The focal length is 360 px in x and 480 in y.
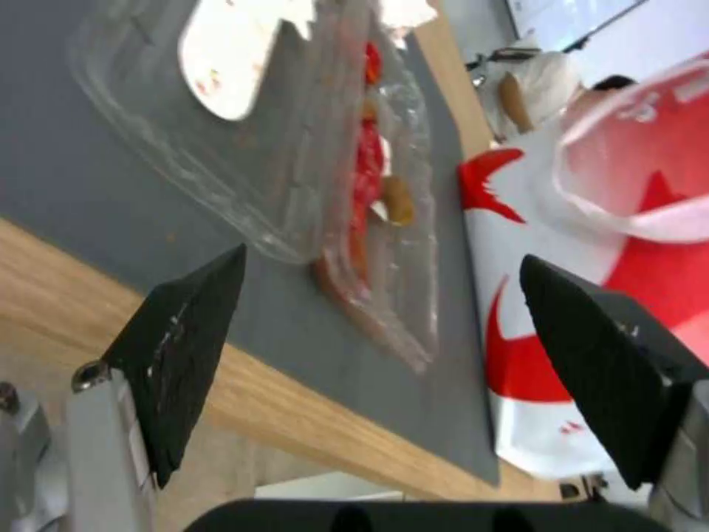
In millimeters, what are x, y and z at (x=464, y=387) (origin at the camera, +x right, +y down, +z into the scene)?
(99, 82, 323)

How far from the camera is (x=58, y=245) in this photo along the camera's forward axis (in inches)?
3.96

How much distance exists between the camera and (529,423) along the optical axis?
33.0 centimetres

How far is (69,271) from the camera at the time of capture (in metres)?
0.102

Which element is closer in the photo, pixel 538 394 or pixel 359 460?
pixel 359 460

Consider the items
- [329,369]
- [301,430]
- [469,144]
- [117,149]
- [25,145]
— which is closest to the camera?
[25,145]

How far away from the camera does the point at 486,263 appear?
0.396 m

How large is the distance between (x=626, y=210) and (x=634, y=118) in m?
0.067

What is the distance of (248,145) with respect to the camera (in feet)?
0.554

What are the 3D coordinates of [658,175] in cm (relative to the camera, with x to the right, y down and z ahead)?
(24.5, -5.5, 28.7)

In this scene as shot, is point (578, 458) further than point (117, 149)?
Yes

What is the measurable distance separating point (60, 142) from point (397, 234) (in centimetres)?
20.8

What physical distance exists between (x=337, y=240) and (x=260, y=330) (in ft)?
0.157

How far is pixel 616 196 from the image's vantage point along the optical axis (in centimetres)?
30.6

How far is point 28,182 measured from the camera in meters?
0.098

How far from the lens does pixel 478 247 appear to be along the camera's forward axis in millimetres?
414

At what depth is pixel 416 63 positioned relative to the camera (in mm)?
426

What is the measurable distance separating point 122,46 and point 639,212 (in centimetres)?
35.5

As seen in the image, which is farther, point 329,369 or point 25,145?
point 329,369

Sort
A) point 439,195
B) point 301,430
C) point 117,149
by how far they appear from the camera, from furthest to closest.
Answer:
point 439,195 → point 301,430 → point 117,149

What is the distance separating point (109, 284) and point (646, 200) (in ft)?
1.189

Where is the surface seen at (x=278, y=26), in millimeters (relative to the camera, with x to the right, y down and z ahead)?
(-44, -104, 207)

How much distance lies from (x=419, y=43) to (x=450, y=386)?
327 mm
